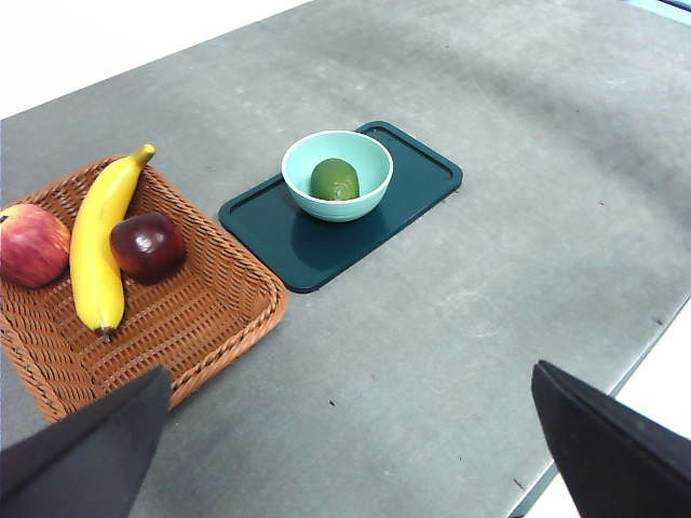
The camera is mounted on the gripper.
What is the fingertip distance to the avocado? (in inches) Number only.
16.0
